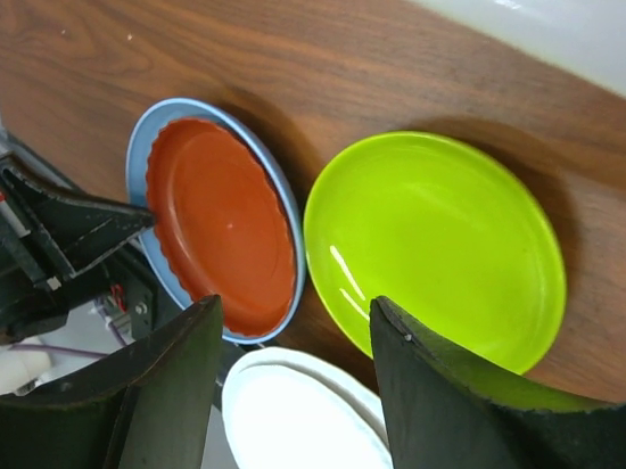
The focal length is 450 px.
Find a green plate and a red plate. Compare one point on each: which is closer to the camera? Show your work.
Green plate: at (417, 221), depth ≈ 25.0 cm
Red plate: at (222, 229), depth ≈ 36.9 cm
Comparison: 25.0 < 36.9
Closer: green plate
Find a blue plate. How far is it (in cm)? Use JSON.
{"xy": [173, 109], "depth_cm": 31.9}
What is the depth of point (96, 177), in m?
0.488
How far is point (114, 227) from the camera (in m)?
0.374
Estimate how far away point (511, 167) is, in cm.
21.6
